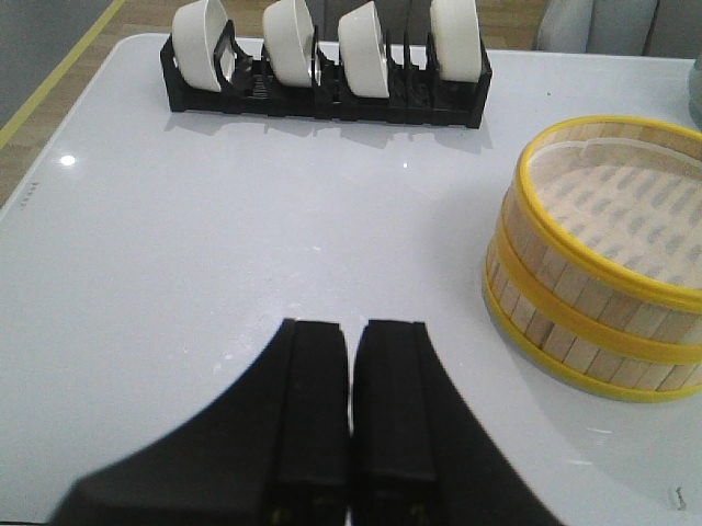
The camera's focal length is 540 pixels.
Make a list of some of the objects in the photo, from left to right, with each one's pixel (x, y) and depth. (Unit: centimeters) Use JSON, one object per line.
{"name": "white cup", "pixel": [197, 25], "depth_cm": 63.9}
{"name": "white cup", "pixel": [287, 24], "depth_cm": 64.5}
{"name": "white cup", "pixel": [361, 45], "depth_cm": 63.5}
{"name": "black dish rack", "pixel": [417, 95], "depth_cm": 70.7}
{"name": "white cup", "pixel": [454, 23], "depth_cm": 62.6}
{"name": "round bamboo steamer basket", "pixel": [593, 261], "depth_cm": 36.3}
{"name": "gray chair", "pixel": [601, 26], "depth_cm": 96.1}

